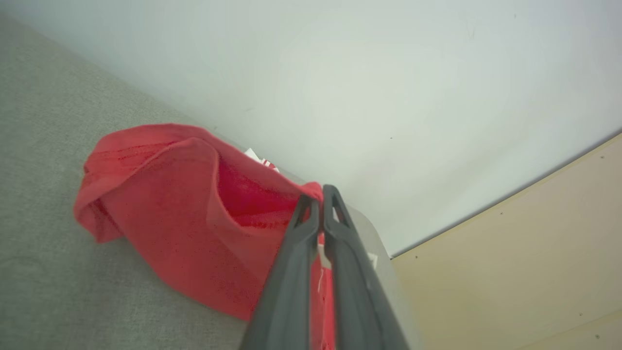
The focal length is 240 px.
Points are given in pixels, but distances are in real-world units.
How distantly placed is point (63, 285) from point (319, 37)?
53.7 centimetres

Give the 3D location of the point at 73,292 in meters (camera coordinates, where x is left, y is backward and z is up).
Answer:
(0.161, -0.147, -0.072)

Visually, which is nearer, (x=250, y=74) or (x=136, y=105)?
(x=136, y=105)

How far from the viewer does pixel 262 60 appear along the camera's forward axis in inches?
19.18

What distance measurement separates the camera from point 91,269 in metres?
0.16

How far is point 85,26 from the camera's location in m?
0.37

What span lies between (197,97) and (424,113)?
607mm

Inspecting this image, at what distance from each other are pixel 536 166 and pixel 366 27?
3.150 ft

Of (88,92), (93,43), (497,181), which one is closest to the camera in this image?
(88,92)

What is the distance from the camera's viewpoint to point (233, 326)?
218 millimetres

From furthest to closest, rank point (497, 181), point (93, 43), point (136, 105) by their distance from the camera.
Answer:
point (497, 181), point (93, 43), point (136, 105)

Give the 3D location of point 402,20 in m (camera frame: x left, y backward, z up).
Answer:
(-0.194, -0.492, 0.356)

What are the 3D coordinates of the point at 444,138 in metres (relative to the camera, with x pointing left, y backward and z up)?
(-0.431, -0.756, 0.152)

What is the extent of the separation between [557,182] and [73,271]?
4.284ft

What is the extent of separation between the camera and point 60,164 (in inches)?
7.19

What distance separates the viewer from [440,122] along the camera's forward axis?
712 millimetres

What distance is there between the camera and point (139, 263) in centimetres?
18.7

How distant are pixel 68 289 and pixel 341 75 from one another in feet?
1.88

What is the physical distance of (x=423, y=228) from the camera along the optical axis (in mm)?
1192

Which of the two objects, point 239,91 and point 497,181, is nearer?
point 239,91

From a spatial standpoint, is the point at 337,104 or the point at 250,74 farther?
the point at 337,104

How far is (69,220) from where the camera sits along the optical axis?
16.7 cm

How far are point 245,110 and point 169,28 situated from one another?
8.12 inches
